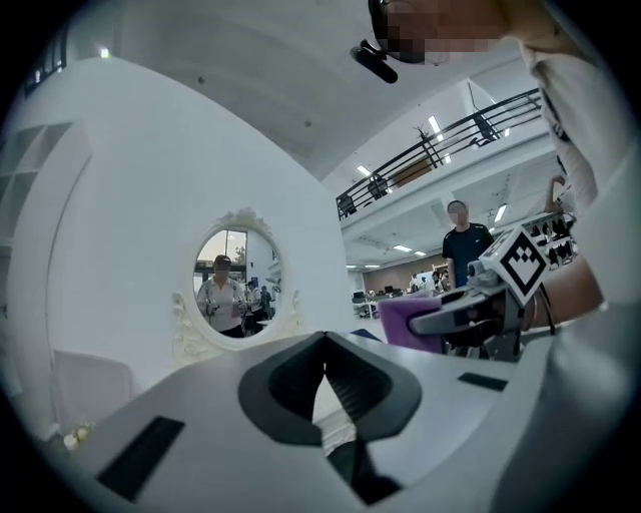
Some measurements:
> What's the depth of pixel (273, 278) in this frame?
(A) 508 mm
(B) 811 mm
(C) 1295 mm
B
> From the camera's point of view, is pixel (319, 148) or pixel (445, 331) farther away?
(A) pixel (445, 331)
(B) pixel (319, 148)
B
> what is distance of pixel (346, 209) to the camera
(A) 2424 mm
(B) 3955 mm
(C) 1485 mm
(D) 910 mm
B
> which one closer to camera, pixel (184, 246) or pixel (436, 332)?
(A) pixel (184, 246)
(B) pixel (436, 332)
B
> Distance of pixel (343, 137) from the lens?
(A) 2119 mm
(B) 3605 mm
B
